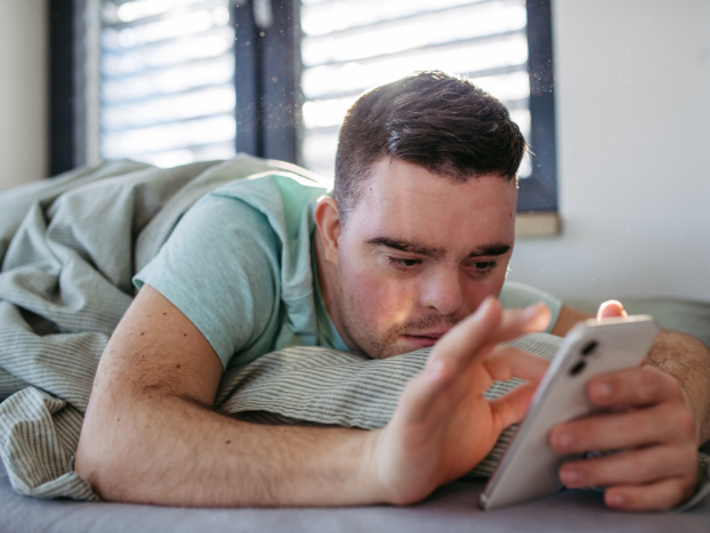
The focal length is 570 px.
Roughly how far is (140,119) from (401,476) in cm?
186

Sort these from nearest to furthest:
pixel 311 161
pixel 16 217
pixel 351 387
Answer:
1. pixel 351 387
2. pixel 16 217
3. pixel 311 161

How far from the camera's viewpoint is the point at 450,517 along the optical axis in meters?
0.38

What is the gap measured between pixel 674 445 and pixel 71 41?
231 cm

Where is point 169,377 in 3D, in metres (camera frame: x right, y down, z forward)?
(-0.17, 0.10, 0.54)

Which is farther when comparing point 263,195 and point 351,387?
point 263,195

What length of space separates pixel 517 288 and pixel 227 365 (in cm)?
46

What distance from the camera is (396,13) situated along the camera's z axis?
0.98 m

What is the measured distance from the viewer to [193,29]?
178 centimetres

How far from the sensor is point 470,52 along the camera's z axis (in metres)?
0.82

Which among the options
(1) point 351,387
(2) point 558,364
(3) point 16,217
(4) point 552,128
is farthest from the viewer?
(3) point 16,217

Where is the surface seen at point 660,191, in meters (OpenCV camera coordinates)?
(0.40, -0.10, 0.73)

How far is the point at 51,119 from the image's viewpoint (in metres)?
2.14

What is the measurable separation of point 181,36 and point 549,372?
5.86ft

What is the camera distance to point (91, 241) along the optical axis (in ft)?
2.79

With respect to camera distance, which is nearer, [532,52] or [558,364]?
[558,364]

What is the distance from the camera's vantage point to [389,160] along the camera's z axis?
63 cm

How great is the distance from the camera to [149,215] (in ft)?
3.04

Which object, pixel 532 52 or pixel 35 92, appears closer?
pixel 532 52

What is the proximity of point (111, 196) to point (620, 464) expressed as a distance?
819 mm

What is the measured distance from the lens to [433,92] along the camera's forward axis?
67 cm

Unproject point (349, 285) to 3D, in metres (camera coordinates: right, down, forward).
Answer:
(-0.01, 0.02, 0.70)

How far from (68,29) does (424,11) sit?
168 centimetres
